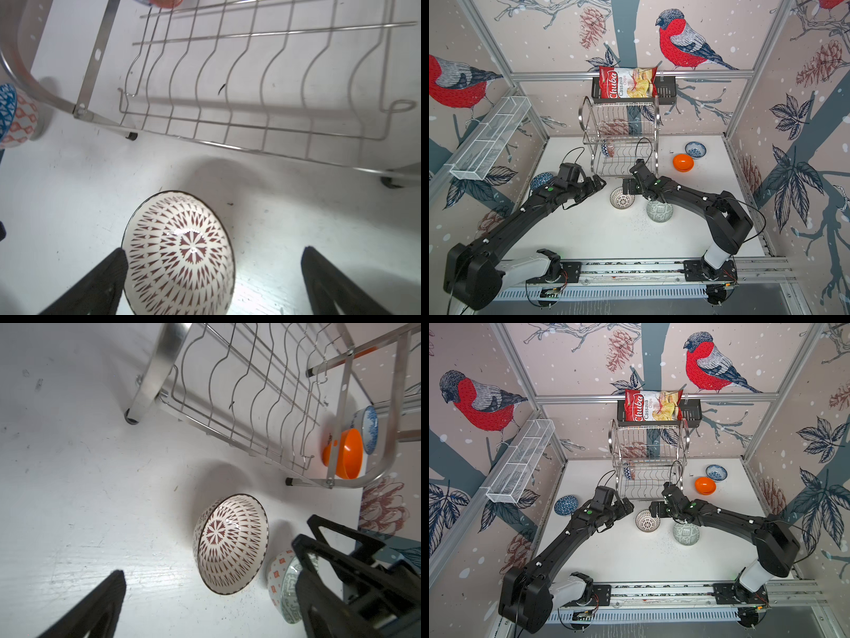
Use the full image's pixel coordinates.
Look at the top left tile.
depth of the bowl near (179, 254) approximately 20.1 centimeters
depth of the surface at (34, 230) approximately 32.6 centimeters
depth of the surface at (172, 294) approximately 18.3 centimeters
depth of the surface at (133, 34) approximately 30.4 centimeters
depth of the surface at (275, 281) approximately 17.5 centimeters
depth of the surface at (141, 272) approximately 18.2 centimeters
How far away from the viewer does the surface at (412, 78) sit? approximately 15.6 centimeters
